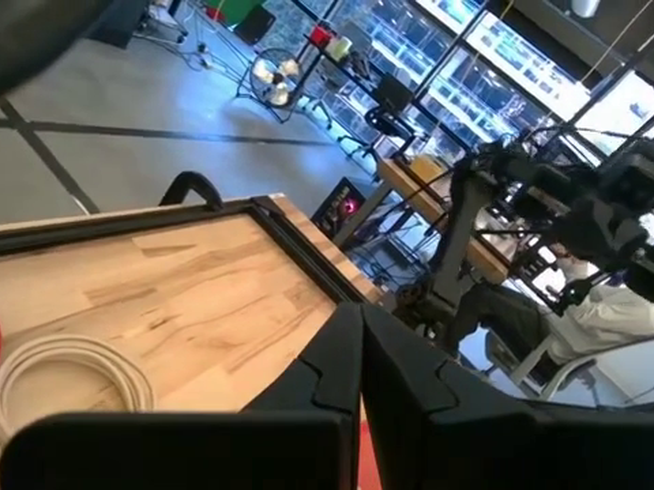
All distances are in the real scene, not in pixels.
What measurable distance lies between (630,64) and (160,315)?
4393 millimetres

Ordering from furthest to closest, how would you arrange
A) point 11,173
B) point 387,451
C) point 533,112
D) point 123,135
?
point 533,112 → point 123,135 → point 11,173 → point 387,451

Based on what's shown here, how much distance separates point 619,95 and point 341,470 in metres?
4.67

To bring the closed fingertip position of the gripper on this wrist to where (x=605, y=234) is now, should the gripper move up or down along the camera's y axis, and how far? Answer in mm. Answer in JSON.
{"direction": "up", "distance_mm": 31}

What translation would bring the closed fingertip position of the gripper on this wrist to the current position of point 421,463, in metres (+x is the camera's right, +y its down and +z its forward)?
(0.005, 0.010, -0.049)

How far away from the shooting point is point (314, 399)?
0.199 ft

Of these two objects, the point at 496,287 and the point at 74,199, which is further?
the point at 496,287

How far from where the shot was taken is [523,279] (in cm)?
233.6

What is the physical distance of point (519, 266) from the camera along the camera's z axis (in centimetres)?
222.5

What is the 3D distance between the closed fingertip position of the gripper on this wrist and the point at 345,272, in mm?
853

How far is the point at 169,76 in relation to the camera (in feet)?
12.58

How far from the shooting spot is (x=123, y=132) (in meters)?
2.68

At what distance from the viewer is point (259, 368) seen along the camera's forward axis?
60.5cm

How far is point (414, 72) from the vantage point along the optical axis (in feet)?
15.04

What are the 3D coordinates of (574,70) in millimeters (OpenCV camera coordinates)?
(2150, -1522, 3850)

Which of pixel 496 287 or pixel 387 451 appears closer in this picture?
pixel 387 451

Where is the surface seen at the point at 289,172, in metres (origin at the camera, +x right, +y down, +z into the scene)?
(-0.337, -0.650, 3.955)

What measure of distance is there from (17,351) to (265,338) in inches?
12.86

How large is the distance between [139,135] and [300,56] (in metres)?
2.85

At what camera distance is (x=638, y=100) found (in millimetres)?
3712

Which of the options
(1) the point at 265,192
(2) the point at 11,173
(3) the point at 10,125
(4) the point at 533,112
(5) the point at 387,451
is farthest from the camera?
(4) the point at 533,112

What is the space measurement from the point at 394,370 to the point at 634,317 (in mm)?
2478

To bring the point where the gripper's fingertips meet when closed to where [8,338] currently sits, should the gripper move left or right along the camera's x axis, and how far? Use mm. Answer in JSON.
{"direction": "left", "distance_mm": 319}

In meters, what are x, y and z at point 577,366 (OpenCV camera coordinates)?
(1.315, 0.642, 2.315)

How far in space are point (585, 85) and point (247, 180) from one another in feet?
9.94

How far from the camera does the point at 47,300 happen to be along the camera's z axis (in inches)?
18.69
